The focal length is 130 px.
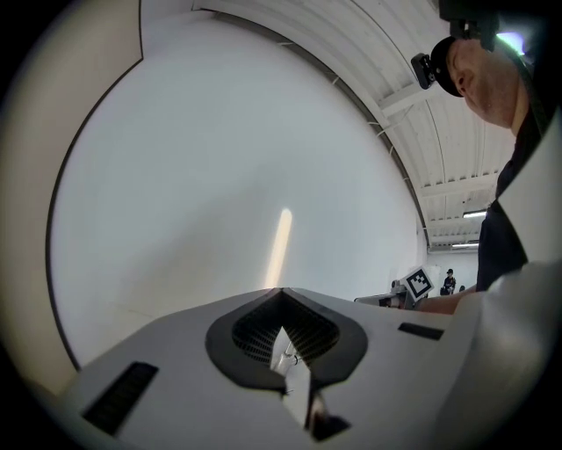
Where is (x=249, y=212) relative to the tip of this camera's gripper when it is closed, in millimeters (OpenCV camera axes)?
(-108, -91, 288)

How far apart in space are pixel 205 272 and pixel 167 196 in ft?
0.75

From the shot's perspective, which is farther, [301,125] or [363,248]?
[363,248]

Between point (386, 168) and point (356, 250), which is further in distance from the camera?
point (386, 168)

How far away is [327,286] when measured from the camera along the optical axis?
53.7 centimetres

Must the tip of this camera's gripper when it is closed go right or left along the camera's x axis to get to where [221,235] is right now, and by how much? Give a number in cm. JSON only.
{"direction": "left", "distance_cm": 17.8}

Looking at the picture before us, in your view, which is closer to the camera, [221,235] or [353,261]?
[221,235]

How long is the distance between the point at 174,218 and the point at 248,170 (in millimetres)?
264

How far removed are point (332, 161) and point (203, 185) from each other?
61.9 centimetres

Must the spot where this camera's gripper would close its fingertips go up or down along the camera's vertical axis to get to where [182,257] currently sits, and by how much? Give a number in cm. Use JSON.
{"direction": "down", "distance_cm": 3.1}

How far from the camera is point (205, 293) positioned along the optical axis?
308 mm

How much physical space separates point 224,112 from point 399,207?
6.053ft

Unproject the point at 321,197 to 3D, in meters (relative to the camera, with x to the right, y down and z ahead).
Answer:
(0.174, -0.121, 0.567)

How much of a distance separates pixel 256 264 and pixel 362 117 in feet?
5.73

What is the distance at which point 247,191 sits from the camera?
0.40 m

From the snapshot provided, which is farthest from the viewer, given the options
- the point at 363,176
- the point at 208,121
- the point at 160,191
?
the point at 363,176

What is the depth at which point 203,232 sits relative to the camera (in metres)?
0.33

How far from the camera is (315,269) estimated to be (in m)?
0.51

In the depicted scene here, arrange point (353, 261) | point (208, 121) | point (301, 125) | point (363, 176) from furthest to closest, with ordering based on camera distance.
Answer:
1. point (363, 176)
2. point (353, 261)
3. point (301, 125)
4. point (208, 121)

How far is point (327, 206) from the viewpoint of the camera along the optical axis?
0.58 m

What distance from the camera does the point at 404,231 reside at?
1.33m

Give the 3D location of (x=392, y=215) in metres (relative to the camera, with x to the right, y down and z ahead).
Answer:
(1.107, -0.089, 1.103)

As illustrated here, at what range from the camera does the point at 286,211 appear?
467mm

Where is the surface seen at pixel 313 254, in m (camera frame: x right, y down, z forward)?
(0.125, 0.119, 0.514)

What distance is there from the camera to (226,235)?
357 millimetres

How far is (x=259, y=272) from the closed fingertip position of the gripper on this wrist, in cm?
31.1

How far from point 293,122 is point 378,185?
87.9 centimetres
